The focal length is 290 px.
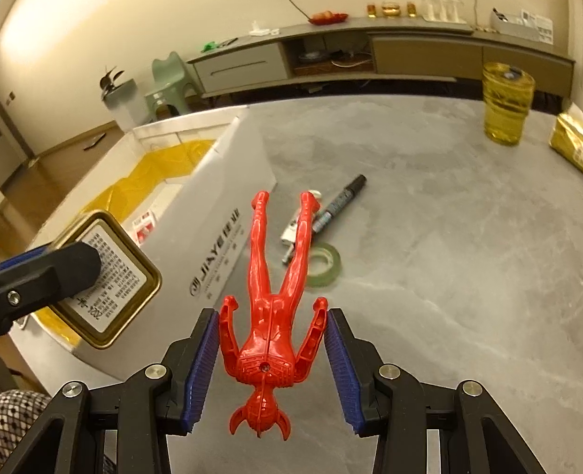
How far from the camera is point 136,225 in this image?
1.295 feet

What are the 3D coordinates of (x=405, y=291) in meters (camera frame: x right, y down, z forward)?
(0.105, 0.049, 0.250)

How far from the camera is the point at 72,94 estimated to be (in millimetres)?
2313

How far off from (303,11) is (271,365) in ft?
6.299

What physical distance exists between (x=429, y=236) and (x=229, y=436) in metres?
0.270

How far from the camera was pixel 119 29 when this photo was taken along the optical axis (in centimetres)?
162.4

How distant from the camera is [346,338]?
0.316 ft

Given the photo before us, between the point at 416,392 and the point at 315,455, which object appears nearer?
the point at 416,392

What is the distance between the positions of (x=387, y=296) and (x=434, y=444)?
0.140 metres

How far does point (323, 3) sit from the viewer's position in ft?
4.294

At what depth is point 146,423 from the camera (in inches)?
2.06

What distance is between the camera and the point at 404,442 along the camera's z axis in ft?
0.165

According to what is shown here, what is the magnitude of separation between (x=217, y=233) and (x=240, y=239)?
47 mm

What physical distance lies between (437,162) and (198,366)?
0.380m

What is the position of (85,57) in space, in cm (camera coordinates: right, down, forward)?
(-195.4, -178.2, 188.0)

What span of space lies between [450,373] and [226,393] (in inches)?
7.53

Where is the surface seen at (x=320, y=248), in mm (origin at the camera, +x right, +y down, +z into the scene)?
(30, 12, 295)

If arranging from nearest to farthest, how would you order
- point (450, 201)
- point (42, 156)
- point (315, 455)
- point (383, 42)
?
point (315, 455) < point (450, 201) < point (383, 42) < point (42, 156)

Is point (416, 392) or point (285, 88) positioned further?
point (285, 88)

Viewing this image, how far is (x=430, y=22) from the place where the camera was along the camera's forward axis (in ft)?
3.444

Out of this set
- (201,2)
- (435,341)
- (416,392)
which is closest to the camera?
(416,392)

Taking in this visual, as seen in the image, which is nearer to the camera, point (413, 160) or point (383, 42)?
point (413, 160)

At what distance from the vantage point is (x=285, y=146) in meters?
0.458
